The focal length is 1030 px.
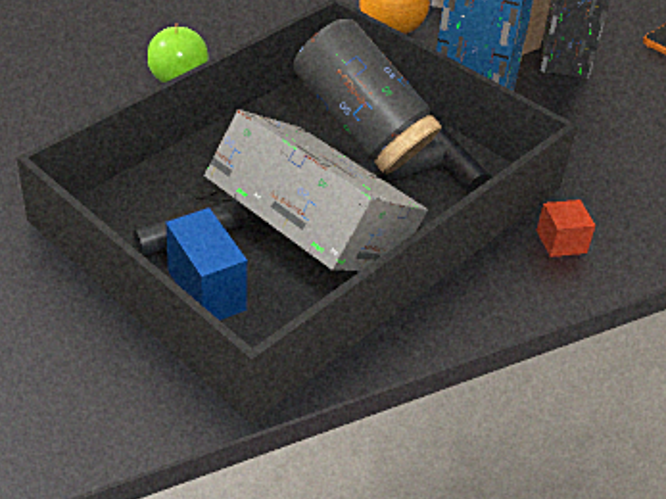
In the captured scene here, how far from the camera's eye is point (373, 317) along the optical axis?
2.751 feet

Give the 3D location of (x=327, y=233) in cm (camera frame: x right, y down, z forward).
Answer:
(-0.5, -1.3, 81.3)

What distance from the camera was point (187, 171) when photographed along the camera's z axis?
974 millimetres

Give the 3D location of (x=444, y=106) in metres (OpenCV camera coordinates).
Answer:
(0.112, -0.144, 1.040)

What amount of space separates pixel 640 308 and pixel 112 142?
1.596 feet

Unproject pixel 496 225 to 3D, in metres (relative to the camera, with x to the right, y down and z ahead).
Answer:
(0.143, -0.022, 0.927)

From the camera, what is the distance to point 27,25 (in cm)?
114.5

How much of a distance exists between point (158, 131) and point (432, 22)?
392 millimetres

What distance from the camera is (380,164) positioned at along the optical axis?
0.921m

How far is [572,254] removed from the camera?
931 millimetres

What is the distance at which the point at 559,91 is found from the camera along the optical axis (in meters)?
1.111

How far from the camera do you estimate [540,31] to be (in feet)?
3.771

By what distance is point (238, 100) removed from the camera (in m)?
1.043

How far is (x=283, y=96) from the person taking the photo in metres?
1.069
